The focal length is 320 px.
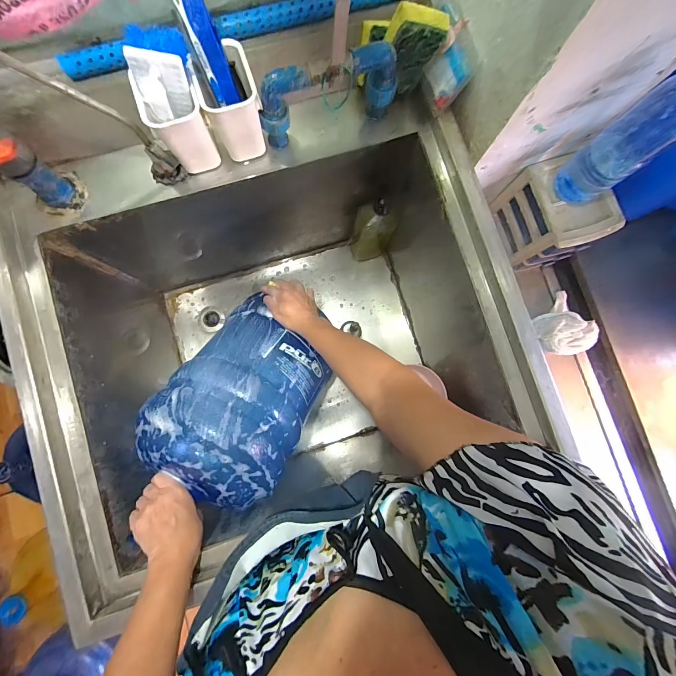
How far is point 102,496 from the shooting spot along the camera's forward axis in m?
0.458

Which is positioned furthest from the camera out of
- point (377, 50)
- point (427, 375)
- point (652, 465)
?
point (652, 465)

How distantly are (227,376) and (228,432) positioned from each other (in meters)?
0.093

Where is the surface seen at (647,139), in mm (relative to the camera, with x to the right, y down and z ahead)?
(418, -269, 437)

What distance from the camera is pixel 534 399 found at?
0.483 metres

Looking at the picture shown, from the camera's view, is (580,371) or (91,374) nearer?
(91,374)

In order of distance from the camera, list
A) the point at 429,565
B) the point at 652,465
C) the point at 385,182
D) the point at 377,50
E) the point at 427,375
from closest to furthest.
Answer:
the point at 429,565, the point at 377,50, the point at 385,182, the point at 427,375, the point at 652,465

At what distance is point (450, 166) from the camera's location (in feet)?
1.676

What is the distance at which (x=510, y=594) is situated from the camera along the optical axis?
0.173 m

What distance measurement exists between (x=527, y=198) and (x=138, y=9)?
68.8 cm

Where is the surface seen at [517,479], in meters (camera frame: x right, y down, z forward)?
(0.120, 0.094, 0.215)

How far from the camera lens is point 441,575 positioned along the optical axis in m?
0.199

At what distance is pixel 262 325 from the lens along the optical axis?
60.9 cm

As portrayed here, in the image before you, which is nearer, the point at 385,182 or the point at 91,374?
the point at 91,374

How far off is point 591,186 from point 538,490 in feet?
1.906

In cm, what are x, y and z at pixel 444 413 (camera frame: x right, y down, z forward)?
(11.0, 7.8, 33.2)

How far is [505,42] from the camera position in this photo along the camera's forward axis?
39.0 cm

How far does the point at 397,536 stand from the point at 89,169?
64.7cm

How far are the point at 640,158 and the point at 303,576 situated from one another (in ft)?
2.195

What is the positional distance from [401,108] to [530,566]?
1.993 feet

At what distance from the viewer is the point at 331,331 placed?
1.683 ft

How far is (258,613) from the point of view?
0.809 ft

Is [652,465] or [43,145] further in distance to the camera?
[652,465]
